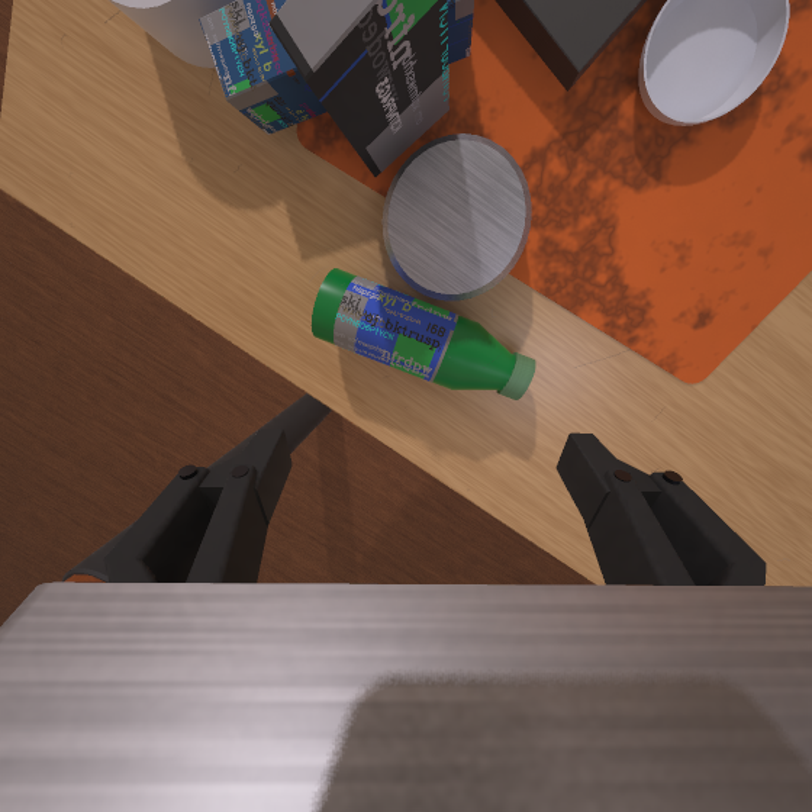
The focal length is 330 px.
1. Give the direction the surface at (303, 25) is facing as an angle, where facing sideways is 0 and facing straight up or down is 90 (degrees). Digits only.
90
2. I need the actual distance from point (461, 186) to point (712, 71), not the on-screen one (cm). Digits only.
14
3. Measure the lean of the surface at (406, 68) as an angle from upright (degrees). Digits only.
0
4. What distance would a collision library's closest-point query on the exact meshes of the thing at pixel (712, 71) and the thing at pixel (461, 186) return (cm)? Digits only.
7
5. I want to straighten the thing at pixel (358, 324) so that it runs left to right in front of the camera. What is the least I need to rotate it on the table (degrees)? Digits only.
20
